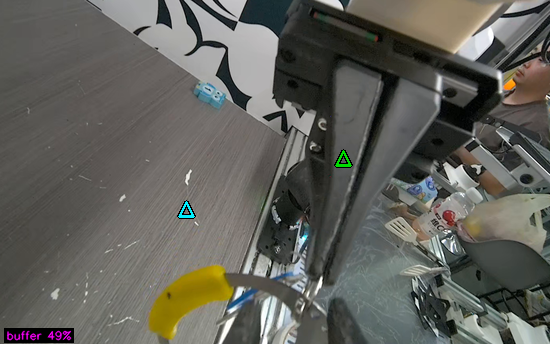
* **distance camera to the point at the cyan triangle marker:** 463 mm.
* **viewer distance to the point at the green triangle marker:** 98 mm.
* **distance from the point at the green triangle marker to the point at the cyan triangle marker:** 409 mm.
